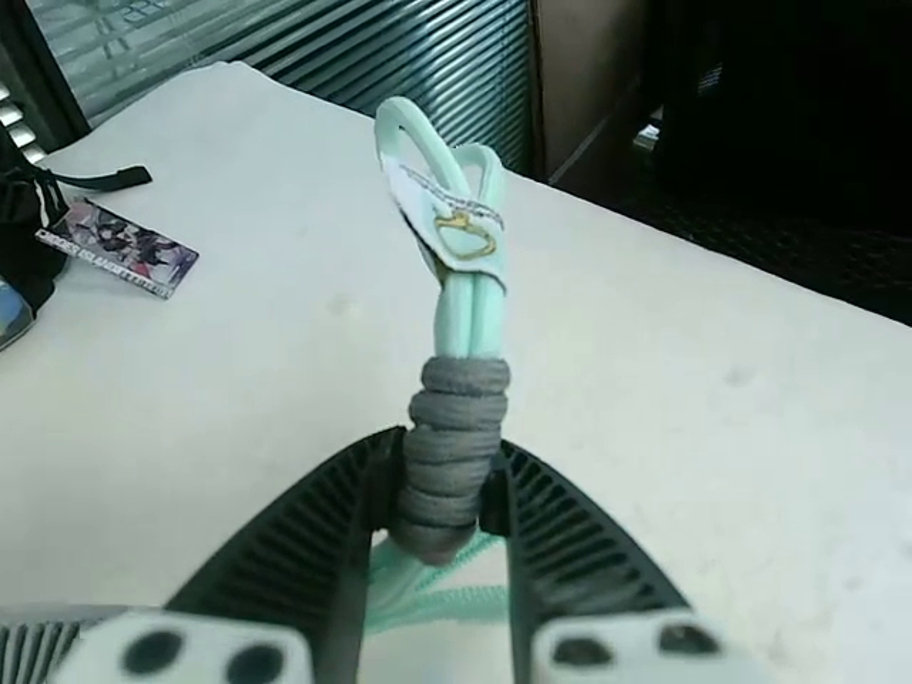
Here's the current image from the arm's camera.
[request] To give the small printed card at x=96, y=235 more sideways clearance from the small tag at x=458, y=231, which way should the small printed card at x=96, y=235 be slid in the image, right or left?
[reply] Left.
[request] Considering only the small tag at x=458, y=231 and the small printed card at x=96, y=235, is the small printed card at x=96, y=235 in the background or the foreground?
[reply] The background.
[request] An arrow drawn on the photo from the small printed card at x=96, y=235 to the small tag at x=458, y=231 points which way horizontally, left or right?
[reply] Right.
